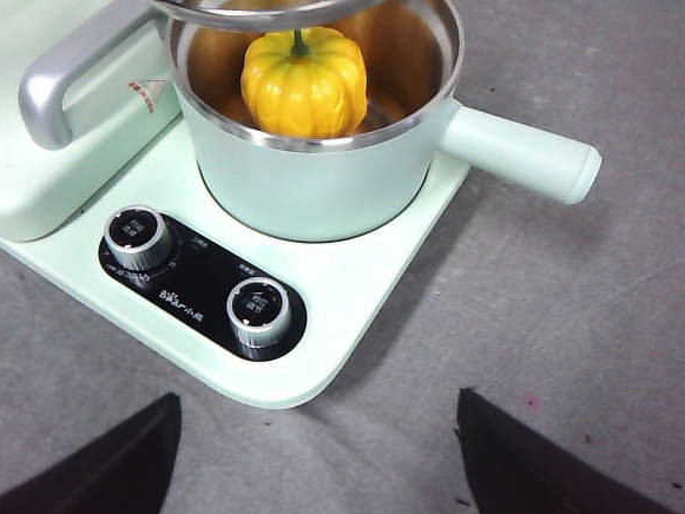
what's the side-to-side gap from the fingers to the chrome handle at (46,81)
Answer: 146 millimetres left
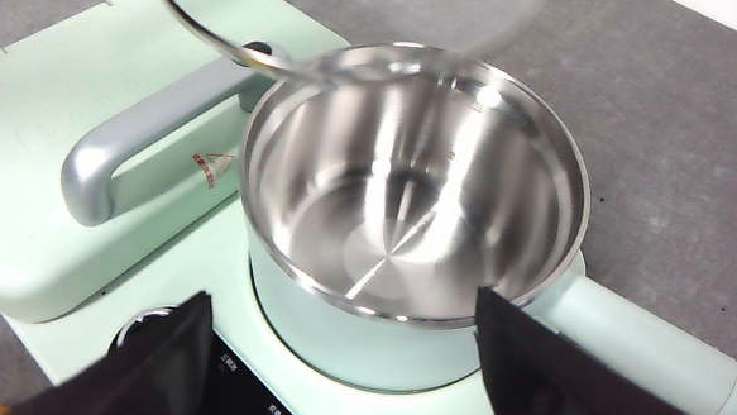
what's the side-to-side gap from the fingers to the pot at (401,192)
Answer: 33 millimetres right
